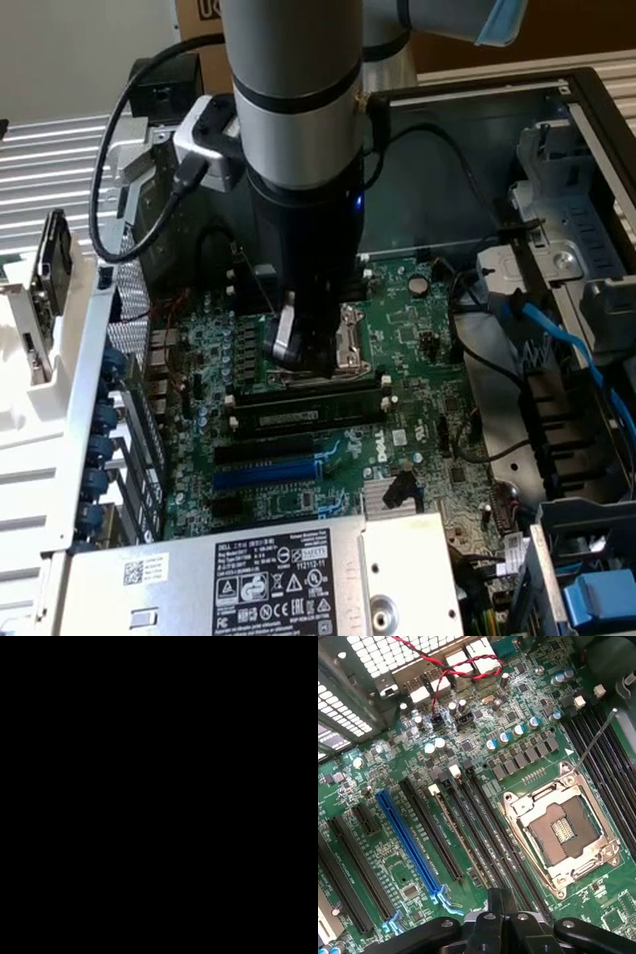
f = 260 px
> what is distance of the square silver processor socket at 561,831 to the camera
Around 224 mm.
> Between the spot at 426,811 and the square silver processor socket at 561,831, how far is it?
Around 116 mm.
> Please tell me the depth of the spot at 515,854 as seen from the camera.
Around 216 mm.
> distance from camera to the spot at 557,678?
Around 220 mm.
